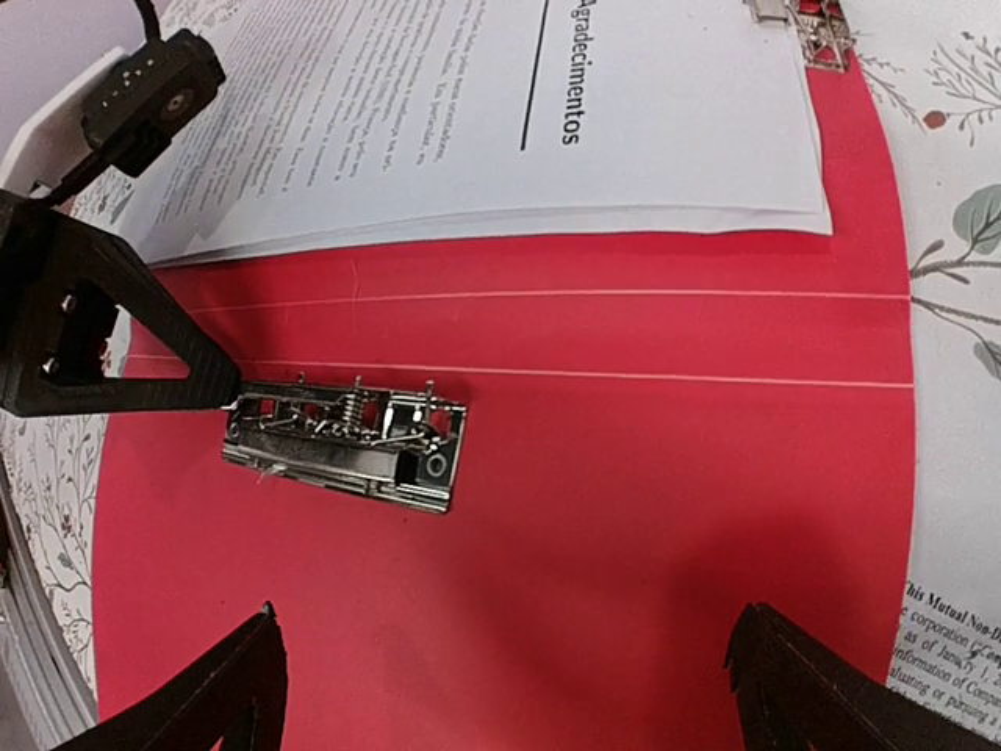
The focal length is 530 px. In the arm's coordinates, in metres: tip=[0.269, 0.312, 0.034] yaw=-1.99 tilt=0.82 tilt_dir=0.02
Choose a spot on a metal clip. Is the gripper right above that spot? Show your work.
Metal clip: pixel (352, 446)
Spot straight below the gripper: (551, 625)
Offset right in the picture ≈ -0.054 m
Offset up in the picture ≈ 0.046 m
Picture right, in the arm's axes = (cos(yaw), sin(yaw)) = (cos(-1.99), sin(-1.99)) = (-0.407, -0.913)
Picture up, in the arm's axes = (-sin(yaw), cos(yaw)) = (0.913, -0.407)
Move = offset right × picture right + offset up × picture up = -0.054 × (-0.407, -0.913) + 0.046 × (0.913, -0.407) = (0.064, 0.031) m
Target = tip + move = (0.269, 0.312) + (0.064, 0.031) = (0.333, 0.343) m
Distance to move = √(0.064² + 0.031²) = 0.071 m
Lined up (within 0.02 m)? 0.071 ≥ 0.02, so no
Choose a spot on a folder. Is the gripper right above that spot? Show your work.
Folder: pixel (626, 517)
Spot straight below the gripper: (551, 625)
Offset right in the picture ≈ 0.019 m
Offset up in the picture ≈ 0.025 m
Picture right, in the arm's axes = (cos(yaw), sin(yaw)) = (cos(-1.99), sin(-1.99)) = (-0.407, -0.913)
Picture up, in the arm's axes = (-sin(yaw), cos(yaw)) = (0.913, -0.407)
Move = offset right × picture right + offset up × picture up = 0.019 × (-0.407, -0.913) + 0.025 × (0.913, -0.407) = (0.015, -0.028) m
Target = tip + move = (0.269, 0.312) + (0.015, -0.028) = (0.284, 0.284) m
Distance to move = √(0.015² + (-0.028)²) = 0.032 m
Lined up (within 0.02 m)? 0.032 ≥ 0.02, so no
